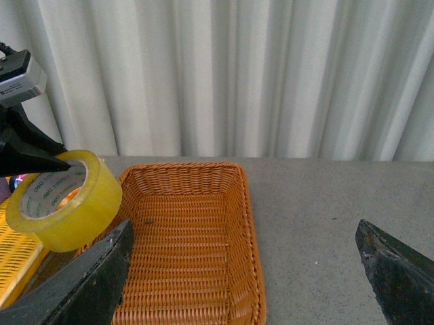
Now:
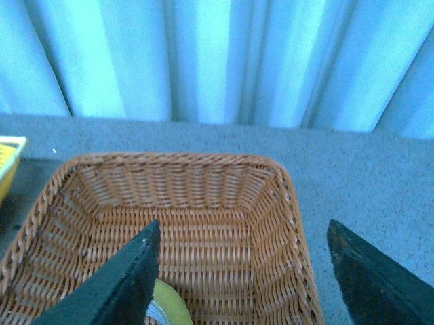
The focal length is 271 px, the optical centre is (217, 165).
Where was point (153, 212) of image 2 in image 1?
[172, 196]
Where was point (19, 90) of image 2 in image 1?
[90, 140]
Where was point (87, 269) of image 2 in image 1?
[137, 220]
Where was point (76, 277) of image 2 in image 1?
[133, 222]
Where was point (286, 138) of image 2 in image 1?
[252, 162]
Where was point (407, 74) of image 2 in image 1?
[324, 121]
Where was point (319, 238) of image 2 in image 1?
[265, 207]
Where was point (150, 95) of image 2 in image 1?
[168, 140]
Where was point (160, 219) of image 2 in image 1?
[176, 198]
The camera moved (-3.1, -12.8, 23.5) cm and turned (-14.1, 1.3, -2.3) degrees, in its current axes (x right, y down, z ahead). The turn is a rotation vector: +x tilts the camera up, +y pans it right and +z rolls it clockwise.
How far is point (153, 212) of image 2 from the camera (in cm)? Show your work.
Match in image 1: (172, 196)
Lens distortion: small
Without the rotation = (172, 196) rotated by (14.1, -1.3, 2.3) degrees = (166, 127)
Parallax in y = 127 - 212 = -85 px
Pixels from centre = 127 - 165 = -38 px
Depth = (focal length * move down - pixels from centre * move ahead) / parallax = (271 * (-12.8) - (-38) * 23.5) / (-85) = (-3468.8 - (-893)) / (-85) = -2575.8 / (-85) = 30.3 cm
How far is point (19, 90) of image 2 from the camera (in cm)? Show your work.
Match in image 1: (90, 140)
Lens distortion: small
Without the rotation = (90, 140) rotated by (14.1, -1.3, 2.3) degrees = (77, 63)
Parallax in x = 77 - 19 = 58 px
Pixels from centre = 77 - 217 = -140 px
Depth = (focal length * move right - pixels from centre * move ahead) / parallax = (271 * (-3.1) - (-140) * 23.5) / 58 = (-840.1 - (-3290)) / 58 = 2449.9 / 58 = 42.2 cm
